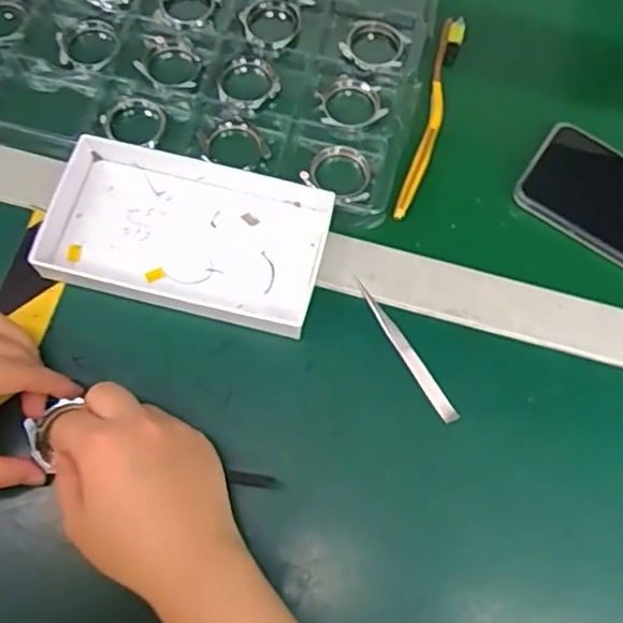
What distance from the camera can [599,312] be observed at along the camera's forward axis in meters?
0.449

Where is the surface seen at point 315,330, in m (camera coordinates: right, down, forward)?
(0.002, 0.012, 0.429)

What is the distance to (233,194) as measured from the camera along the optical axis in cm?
45.6

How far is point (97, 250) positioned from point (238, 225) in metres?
0.095

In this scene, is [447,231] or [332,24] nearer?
[447,231]

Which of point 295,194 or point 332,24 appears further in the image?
point 332,24

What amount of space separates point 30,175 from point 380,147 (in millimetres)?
245

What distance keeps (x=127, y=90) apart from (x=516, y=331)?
327mm

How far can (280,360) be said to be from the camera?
422 mm

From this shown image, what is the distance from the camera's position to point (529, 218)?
489 mm

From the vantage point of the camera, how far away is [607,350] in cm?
43.8

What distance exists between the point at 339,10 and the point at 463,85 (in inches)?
4.62

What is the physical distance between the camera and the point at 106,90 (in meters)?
0.490

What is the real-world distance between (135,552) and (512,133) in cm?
38.8

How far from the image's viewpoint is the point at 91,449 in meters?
0.328

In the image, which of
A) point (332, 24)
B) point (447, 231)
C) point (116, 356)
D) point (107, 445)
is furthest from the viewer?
point (332, 24)

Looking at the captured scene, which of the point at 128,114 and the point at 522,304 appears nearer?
the point at 522,304

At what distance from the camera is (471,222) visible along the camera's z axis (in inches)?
18.81

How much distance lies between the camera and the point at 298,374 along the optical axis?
0.421 metres

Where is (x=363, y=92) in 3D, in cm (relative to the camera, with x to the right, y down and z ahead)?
(4.0, -16.7, 50.6)

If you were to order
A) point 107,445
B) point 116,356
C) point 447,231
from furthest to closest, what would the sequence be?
point 447,231 → point 116,356 → point 107,445

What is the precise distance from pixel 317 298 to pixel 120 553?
19.6cm

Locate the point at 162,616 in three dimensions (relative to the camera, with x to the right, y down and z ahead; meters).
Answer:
(-0.073, 0.149, 0.325)
